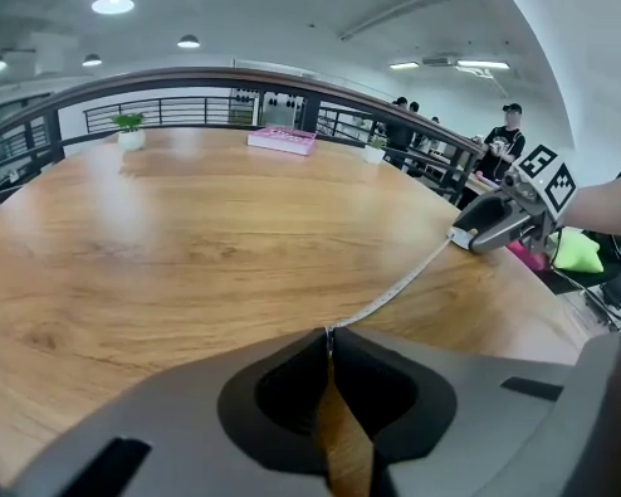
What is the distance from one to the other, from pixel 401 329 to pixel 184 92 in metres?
6.810

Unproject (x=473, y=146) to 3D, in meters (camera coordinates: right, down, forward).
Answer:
(1.157, -0.721, 0.971)

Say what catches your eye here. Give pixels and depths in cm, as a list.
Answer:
- tape (394, 290): 15.6 cm
- black railing (199, 106): 426.4 cm

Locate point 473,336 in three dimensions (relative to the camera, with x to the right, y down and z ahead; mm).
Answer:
(139, 80, 125)

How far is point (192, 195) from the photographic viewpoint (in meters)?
0.214

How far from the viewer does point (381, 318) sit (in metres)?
0.132

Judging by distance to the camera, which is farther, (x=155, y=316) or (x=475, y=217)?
(x=475, y=217)

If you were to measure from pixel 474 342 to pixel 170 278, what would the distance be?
24.8 centimetres

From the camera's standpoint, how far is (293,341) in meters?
0.094

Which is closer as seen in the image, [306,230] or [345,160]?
[306,230]

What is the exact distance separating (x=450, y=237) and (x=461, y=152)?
1.462m

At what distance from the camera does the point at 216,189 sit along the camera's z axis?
0.235m

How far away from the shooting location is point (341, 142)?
0.824 meters

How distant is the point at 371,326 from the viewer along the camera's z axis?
126mm

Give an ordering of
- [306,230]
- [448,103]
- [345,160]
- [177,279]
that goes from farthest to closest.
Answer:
[448,103] → [345,160] → [306,230] → [177,279]

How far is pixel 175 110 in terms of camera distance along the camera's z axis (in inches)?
158.08

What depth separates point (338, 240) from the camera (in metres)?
0.198

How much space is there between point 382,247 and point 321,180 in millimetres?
183
